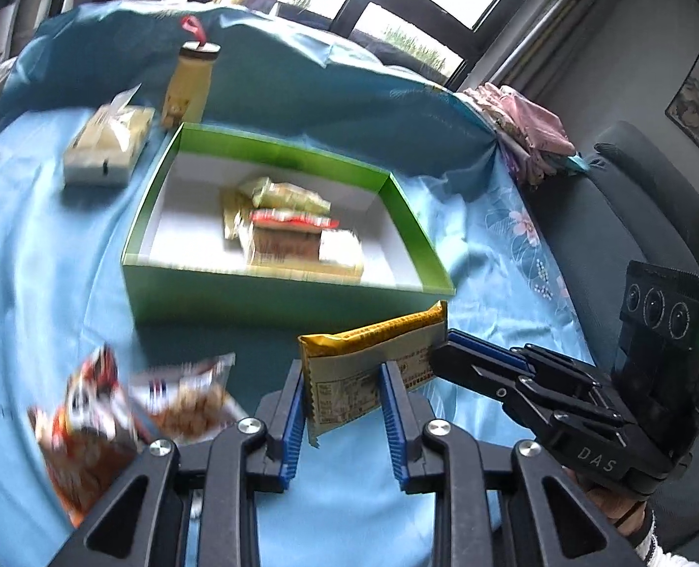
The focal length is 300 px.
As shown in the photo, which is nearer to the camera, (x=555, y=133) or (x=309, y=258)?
(x=309, y=258)

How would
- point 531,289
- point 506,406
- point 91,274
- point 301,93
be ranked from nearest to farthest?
point 506,406, point 91,274, point 301,93, point 531,289

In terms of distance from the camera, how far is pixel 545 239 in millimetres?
737

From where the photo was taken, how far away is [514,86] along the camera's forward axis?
1007 mm

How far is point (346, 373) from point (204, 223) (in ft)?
0.802

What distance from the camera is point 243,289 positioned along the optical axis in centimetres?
19.3

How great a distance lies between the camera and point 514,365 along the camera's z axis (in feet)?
0.452

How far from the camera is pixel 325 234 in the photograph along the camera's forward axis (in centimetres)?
27.9

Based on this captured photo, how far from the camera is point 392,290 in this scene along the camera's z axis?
9.35 inches

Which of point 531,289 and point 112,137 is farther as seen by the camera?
point 531,289

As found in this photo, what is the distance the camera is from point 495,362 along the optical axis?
0.424 feet

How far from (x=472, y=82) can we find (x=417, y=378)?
1610 millimetres

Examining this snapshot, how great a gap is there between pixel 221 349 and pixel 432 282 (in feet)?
0.682

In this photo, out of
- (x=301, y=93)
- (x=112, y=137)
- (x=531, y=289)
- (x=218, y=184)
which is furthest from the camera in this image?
(x=531, y=289)

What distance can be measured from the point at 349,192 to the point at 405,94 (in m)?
0.365

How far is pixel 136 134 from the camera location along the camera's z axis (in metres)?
0.253

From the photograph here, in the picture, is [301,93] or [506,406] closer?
[506,406]

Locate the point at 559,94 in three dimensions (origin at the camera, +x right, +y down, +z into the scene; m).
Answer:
(1.008, -0.924, 0.966)

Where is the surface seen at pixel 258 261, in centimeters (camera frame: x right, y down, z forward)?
(-7.0, -1.7, 22.6)

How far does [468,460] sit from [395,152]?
2.036ft

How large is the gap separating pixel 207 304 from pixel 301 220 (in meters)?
0.104

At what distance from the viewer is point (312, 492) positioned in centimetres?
16.9

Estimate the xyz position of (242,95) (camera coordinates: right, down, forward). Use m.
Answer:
(-0.191, -0.340, 0.443)
